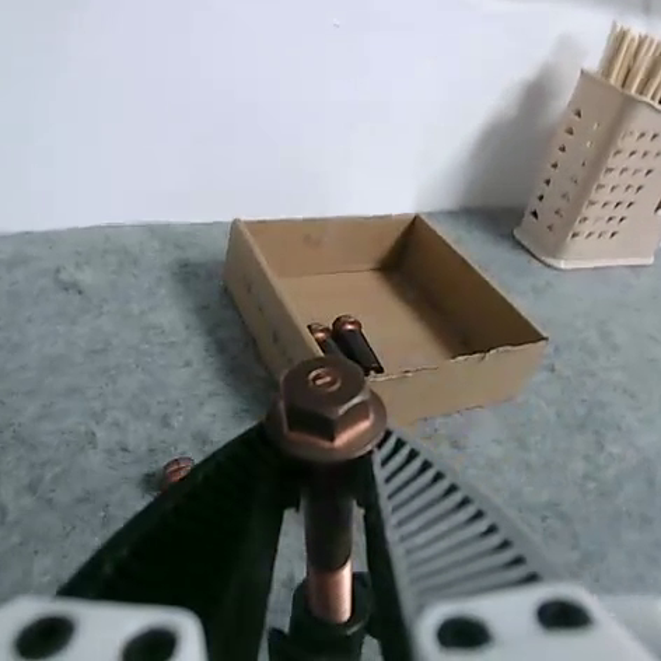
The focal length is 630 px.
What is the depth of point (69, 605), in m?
0.077
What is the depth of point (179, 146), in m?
0.479
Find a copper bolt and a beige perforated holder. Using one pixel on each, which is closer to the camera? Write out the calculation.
Copper bolt: pixel (326, 408), depth ≈ 11.2 cm
Beige perforated holder: pixel (628, 165), depth ≈ 57.1 cm
Depths: 11.2 < 57.1
Closer: copper bolt
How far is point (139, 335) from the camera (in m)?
0.396
